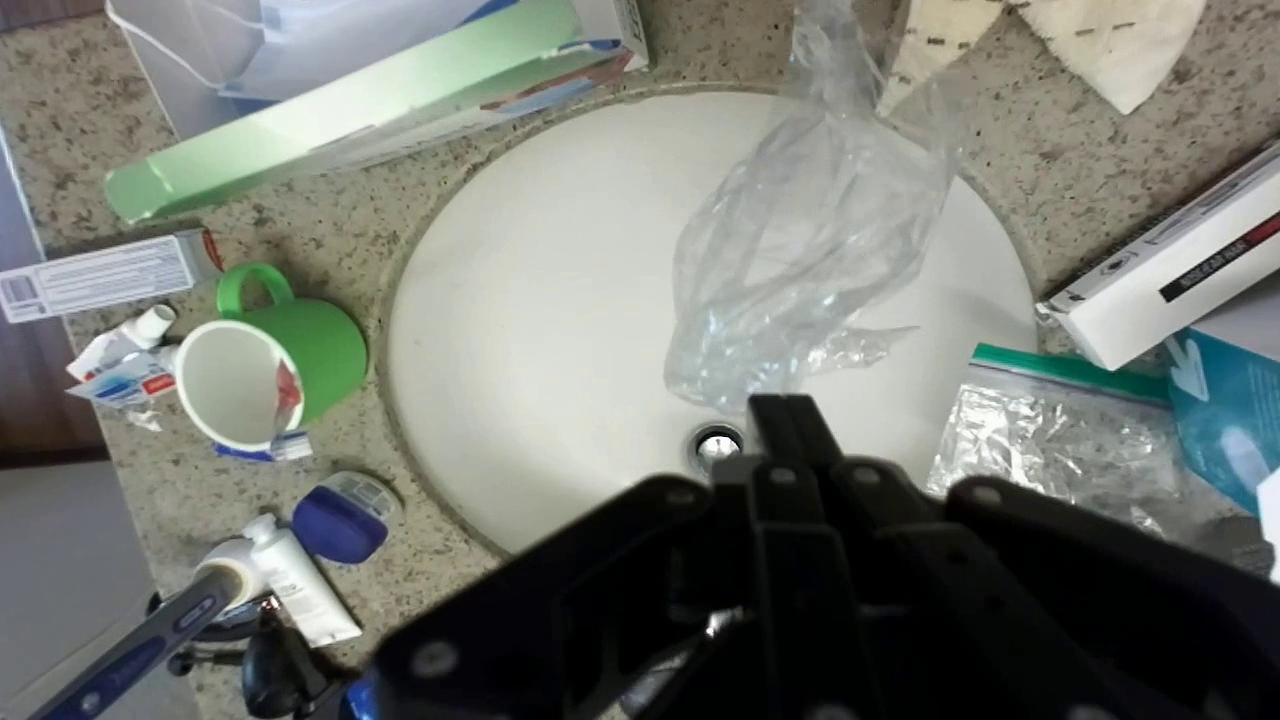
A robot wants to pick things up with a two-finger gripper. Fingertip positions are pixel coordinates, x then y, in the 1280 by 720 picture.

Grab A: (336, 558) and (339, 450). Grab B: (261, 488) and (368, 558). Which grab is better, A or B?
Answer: A

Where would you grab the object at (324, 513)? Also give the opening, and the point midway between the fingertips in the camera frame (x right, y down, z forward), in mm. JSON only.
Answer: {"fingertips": [[313, 461], [390, 558]], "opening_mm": 83, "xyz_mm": [-195, 99, 488]}

